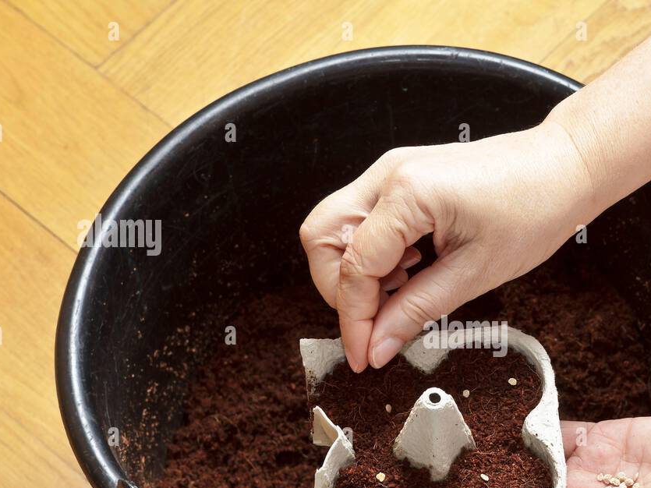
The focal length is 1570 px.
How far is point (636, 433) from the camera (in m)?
0.701
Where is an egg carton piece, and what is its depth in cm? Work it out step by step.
Pixel: (434, 434)
Opposite edges: (316, 471), (556, 410)
Apparent span = √((556 - 316)² + (471 - 410)²) = 248 px
Real span ≈ 10.7 cm
Distance = focal length × real span / apparent span = 1570 × 10.7 / 248 = 67.7 cm
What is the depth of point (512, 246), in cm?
68.7
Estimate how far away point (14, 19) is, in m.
0.951
